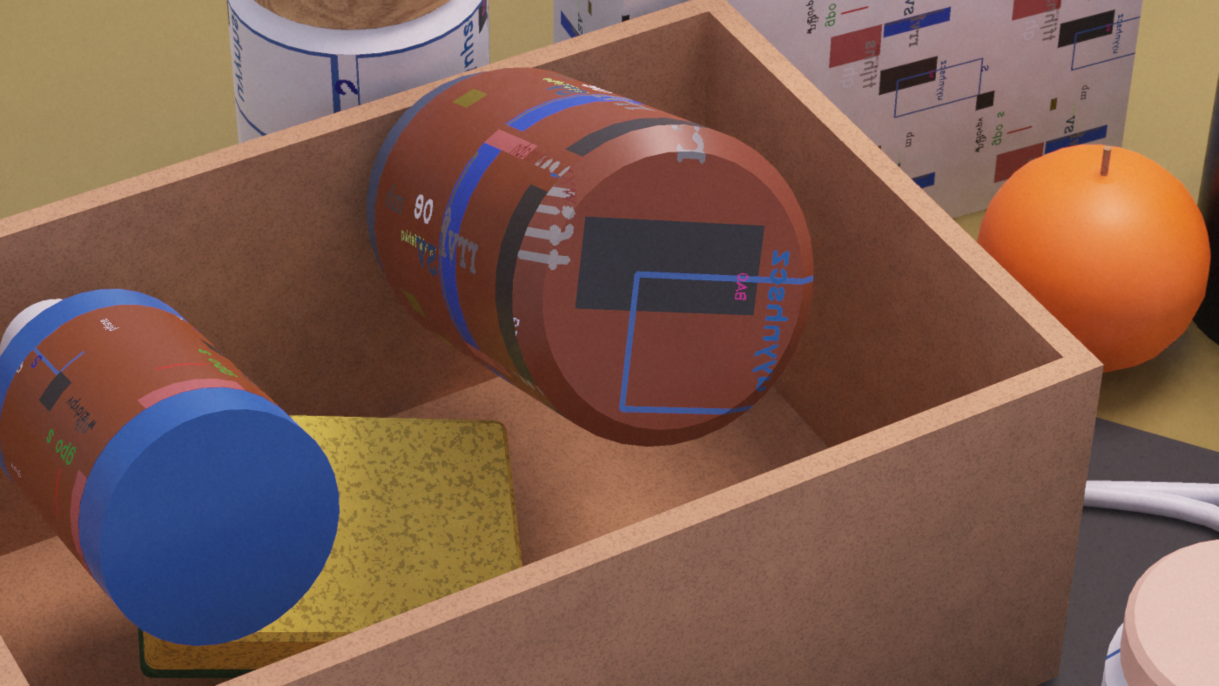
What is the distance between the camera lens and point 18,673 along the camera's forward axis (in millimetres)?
748

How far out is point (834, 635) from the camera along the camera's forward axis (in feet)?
2.778

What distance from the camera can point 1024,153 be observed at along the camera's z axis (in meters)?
1.072

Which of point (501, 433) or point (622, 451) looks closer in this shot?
point (501, 433)

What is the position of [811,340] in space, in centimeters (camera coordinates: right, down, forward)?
(6.2, -0.1, 97.0)

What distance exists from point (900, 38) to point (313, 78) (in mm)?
202

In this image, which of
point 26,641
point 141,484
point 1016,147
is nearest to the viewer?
point 141,484

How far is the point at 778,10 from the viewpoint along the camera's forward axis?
986 mm

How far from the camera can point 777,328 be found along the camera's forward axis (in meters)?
0.827

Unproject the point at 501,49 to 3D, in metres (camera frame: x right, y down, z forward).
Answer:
(-0.039, -0.108, 1.152)

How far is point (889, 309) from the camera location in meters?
0.918

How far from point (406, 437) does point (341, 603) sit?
0.056m

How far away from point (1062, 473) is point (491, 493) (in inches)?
6.37

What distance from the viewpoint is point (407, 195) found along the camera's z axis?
881mm

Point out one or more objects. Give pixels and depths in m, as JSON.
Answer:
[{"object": "bottle", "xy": [163, 467], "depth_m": 0.761}]

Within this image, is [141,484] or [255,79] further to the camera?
[255,79]

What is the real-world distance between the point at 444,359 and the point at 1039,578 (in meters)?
0.214

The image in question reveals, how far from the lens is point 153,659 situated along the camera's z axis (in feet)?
2.819
